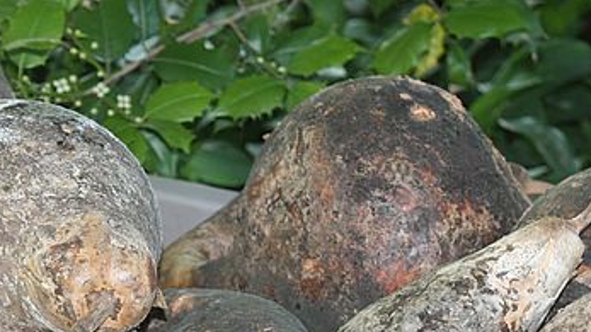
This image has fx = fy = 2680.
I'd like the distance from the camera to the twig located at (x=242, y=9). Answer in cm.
The depth is 178.5 centimeters.
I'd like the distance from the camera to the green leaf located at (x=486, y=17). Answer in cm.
The depth is 171.0 centimeters.
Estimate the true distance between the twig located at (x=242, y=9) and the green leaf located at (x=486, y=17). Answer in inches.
I'd say 6.9 inches.
